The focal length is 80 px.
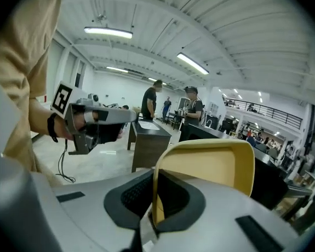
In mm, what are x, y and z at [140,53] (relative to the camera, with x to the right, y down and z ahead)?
(-605, -2483, 2295)

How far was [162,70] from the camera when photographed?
3.733 m

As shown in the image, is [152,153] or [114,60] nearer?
[152,153]

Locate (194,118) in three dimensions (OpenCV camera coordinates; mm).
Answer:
(722, -147, 1522)

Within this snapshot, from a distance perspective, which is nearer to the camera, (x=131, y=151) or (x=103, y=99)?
(x=131, y=151)

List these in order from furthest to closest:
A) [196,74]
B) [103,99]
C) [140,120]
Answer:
1. [103,99]
2. [196,74]
3. [140,120]

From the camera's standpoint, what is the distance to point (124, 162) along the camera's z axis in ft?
4.796

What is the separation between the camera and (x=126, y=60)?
3165mm

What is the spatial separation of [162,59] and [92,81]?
477.8cm

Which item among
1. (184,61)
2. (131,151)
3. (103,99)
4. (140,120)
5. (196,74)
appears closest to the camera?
(140,120)

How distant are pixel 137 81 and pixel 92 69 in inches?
121.62

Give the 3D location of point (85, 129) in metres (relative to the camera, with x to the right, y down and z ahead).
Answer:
(-0.164, 0.007, 0.154)

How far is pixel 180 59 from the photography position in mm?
2397

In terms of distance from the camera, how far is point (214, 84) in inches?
116.14

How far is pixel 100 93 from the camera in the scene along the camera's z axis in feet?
15.990

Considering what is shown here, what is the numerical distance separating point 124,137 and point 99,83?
488.1 centimetres

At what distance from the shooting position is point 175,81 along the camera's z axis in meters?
4.528

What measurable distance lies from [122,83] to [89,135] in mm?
6159

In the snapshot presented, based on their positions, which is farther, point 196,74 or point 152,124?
point 196,74

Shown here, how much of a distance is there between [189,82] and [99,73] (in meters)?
5.771

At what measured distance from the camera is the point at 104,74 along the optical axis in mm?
4543

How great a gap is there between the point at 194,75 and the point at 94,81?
241.08 inches

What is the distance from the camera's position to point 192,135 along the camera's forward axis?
36.4 centimetres
